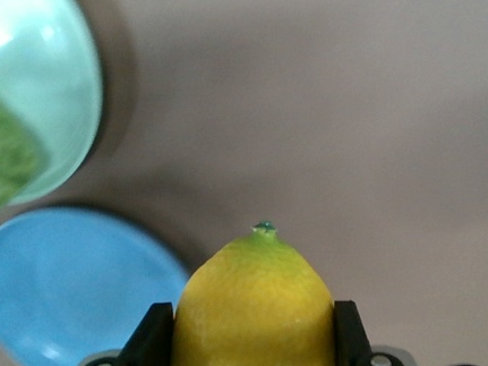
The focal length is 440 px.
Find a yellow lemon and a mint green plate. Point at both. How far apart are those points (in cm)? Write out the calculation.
Yellow lemon: at (253, 349), depth: about 12.7 cm
Mint green plate: at (1, 24), depth: about 28.4 cm
Difference in the image plane: about 22.7 cm
Depth difference = 28.4 - 12.7 = 15.7 cm
Straight-line distance = sqrt(difference in the image plane^2 + depth difference^2) = sqrt(22.7^2 + 15.7^2) = 27.6 cm
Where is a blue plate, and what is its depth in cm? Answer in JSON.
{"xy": [67, 277], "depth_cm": 36.5}
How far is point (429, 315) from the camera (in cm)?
34.4
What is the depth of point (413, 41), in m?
0.267
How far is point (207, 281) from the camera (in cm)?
14.2
